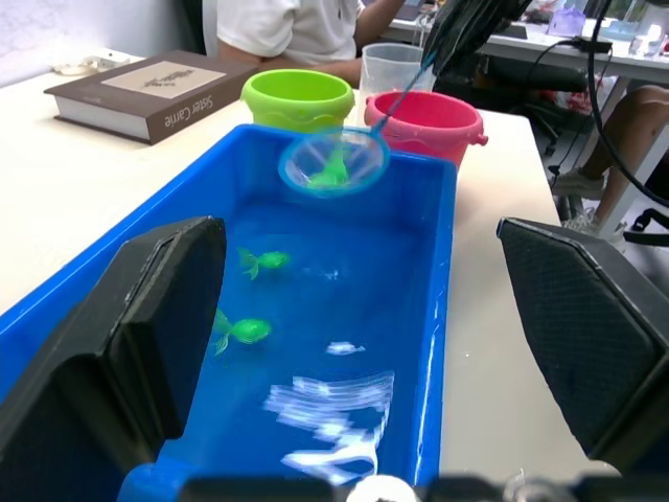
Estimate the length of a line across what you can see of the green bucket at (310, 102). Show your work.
Physical size: about 10.4 cm
Opposite edges: (243, 91), (351, 109)
Apparent size = sqrt((351 - 243)^2 + (109 - 91)^2) = 109 px
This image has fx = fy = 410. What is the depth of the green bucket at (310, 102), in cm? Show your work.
Depth = focal length * physical size / apparent size = 410 * 10.4 / 109 = 39.1 cm
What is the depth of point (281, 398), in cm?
22.2
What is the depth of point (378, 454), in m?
0.201
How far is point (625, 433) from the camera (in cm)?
6.1
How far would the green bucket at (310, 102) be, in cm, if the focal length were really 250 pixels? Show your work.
Depth = focal length * physical size / apparent size = 250 * 10.4 / 109 = 23.9 cm
